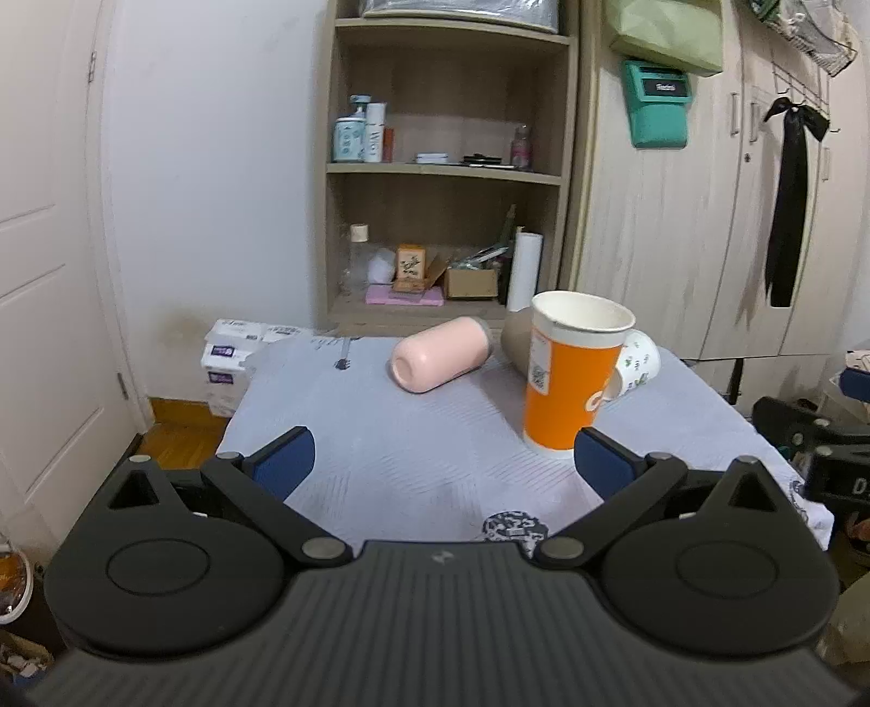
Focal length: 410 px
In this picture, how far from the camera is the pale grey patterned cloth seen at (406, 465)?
Looks like 32.9 cm.
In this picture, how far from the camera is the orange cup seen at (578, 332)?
Looks like 28.7 cm.
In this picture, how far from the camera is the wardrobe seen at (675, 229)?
Looks like 72.3 cm.
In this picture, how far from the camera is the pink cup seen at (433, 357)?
Looks like 41.7 cm.
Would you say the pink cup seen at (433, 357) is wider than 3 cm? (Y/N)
Y
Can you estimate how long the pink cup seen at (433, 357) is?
Somewhere around 12.0 cm.
